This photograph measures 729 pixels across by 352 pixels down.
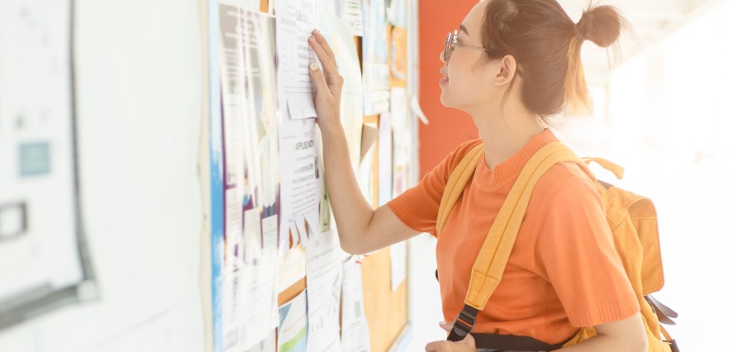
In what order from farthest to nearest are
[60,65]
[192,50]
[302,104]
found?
[302,104], [192,50], [60,65]

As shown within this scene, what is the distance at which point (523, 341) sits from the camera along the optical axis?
4.45 ft

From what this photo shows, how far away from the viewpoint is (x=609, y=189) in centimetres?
138

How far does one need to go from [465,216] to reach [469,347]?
282 millimetres

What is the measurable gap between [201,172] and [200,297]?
0.63ft

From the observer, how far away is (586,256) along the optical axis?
4.05 ft

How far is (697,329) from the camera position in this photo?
3.64 metres

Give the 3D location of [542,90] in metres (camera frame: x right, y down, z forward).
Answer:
(0.38, -0.18, 1.47)

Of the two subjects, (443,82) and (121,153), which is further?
(443,82)

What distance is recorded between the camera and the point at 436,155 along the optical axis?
330 centimetres

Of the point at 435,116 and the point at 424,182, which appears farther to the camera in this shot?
the point at 435,116

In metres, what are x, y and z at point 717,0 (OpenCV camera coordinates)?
(3.31, -1.64, 6.42)

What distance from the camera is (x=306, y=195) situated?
1.52m

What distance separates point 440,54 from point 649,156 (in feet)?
51.7

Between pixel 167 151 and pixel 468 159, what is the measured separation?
0.87m

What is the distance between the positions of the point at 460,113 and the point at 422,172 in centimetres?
38

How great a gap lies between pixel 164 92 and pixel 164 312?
0.30 meters

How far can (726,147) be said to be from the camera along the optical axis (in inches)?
469

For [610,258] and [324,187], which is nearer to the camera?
[610,258]

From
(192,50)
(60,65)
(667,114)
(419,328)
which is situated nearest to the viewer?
(60,65)

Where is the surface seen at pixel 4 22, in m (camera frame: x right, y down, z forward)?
(-0.34, -0.14, 0.63)

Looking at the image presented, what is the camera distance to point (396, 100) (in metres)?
2.50

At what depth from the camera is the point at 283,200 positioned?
1.39 meters
